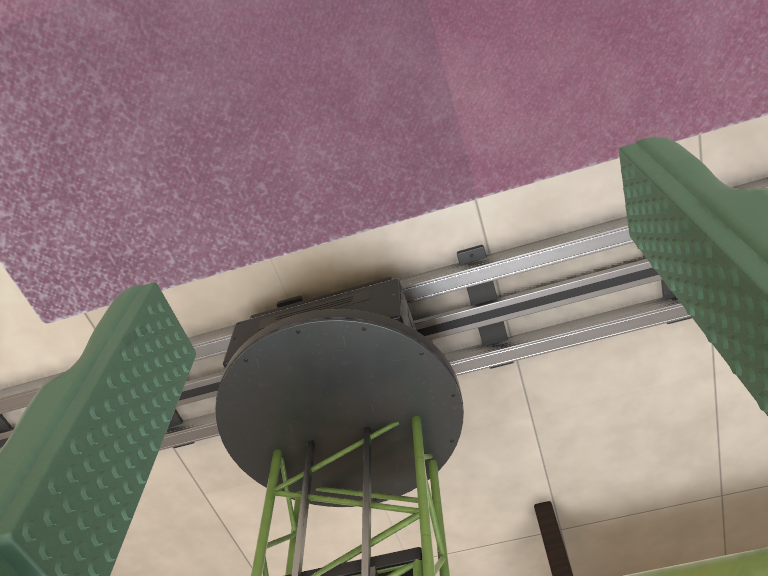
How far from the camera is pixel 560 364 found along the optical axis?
1.544 m

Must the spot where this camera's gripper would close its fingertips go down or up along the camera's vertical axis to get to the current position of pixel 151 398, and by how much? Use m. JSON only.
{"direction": "down", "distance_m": 0.029}

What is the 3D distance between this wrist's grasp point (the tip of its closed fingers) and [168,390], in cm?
5.6

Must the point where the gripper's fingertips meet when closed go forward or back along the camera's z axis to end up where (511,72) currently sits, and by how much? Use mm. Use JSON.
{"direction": "forward", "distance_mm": 309}

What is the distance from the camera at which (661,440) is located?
1.675 meters

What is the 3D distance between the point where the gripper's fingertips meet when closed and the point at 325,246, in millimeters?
1237

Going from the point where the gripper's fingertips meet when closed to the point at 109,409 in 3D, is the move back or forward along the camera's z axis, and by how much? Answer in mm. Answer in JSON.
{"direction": "back", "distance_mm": 29}

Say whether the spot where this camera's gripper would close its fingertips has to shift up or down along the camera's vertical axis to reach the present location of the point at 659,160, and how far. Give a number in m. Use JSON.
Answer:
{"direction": "up", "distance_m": 0.018}

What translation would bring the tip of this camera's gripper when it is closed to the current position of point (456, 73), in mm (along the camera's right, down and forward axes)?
(50, -145, 309)

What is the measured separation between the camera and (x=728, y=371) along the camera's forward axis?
1562 millimetres

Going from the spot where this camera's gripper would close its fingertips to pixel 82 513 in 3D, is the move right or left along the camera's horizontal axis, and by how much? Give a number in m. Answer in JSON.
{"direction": "left", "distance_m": 0.049}

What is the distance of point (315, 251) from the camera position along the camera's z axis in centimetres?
137.9

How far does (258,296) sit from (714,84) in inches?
43.82

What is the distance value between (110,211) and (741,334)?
1.618 feet

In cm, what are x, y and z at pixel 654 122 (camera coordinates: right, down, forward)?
(19.9, -12.2, 47.5)

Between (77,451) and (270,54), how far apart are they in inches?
15.37

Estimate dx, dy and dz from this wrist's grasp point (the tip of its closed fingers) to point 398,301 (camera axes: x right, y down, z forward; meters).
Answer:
(0.027, 0.032, 1.102)

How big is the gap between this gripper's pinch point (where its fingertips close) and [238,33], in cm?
35.2

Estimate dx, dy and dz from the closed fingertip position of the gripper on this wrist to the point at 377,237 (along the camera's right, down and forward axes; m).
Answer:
(-0.015, -0.100, 1.218)

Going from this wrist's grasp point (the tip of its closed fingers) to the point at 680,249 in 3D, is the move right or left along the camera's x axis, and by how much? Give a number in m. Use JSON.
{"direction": "right", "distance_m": 0.049}
